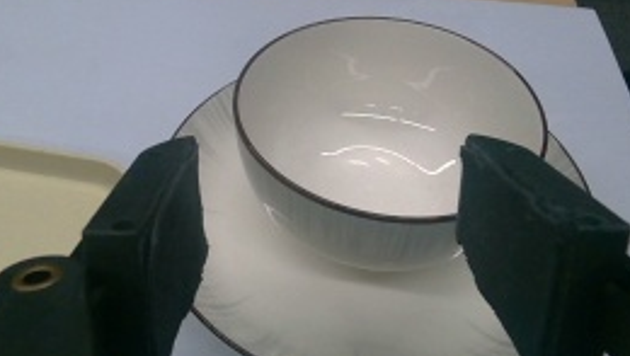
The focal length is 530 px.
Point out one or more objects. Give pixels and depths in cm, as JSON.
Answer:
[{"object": "bowl", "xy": [391, 141], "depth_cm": 25.7}]

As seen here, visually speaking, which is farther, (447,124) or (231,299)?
(447,124)

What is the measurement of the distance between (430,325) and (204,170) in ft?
0.390

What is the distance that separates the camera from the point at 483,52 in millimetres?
221

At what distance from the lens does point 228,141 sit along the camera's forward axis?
259mm

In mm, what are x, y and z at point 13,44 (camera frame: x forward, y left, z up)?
(332, 201, 88)

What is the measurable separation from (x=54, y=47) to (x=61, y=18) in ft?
0.122

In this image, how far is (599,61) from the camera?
0.341 meters

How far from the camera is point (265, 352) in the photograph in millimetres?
178

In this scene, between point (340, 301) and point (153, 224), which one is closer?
point (153, 224)

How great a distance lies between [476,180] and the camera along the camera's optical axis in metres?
0.094

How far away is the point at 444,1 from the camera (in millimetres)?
387

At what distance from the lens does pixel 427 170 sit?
25.2cm

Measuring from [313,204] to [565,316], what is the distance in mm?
97

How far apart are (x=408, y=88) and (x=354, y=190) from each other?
0.054 metres

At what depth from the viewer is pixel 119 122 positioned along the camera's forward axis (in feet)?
0.942

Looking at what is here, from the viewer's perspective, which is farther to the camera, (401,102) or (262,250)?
(401,102)

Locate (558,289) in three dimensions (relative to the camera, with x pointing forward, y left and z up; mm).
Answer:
(73, -32, -15)
